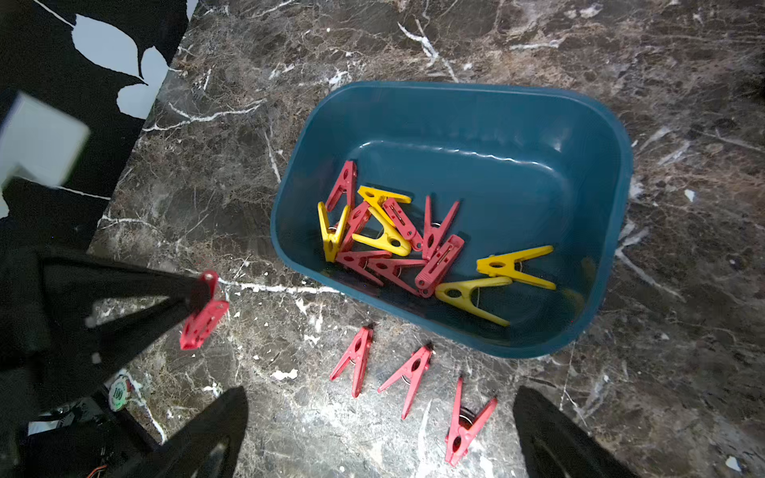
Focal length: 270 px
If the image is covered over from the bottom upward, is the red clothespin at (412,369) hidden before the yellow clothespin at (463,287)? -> Yes
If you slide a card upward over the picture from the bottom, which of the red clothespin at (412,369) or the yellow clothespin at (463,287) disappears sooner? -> The red clothespin
